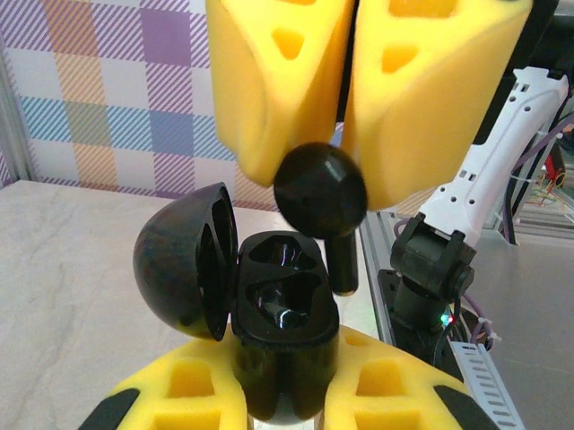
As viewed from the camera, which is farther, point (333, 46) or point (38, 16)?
point (38, 16)

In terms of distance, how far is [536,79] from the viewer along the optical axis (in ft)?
1.17

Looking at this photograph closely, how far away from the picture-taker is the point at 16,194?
2.223ft

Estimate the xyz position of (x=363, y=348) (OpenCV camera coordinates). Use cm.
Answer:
(1.7, 2.7, 7.2)

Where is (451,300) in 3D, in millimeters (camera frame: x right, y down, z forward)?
(192, 96, 397)

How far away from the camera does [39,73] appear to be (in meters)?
0.68

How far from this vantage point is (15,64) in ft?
2.20

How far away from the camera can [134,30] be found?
0.63 meters

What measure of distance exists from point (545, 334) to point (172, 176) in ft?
2.31

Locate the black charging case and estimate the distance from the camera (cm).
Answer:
[285, 344], 5.9 cm

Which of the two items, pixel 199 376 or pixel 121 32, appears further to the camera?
pixel 121 32

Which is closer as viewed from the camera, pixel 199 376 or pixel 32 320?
pixel 199 376

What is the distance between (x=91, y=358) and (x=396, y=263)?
1.185ft

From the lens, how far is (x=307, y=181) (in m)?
0.05

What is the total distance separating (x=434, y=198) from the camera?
0.40 meters

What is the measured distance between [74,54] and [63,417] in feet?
2.04

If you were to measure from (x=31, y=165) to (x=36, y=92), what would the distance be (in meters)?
0.17

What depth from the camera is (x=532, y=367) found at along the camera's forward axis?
0.43 metres

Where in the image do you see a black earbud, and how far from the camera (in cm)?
[320, 190], 4.9 cm
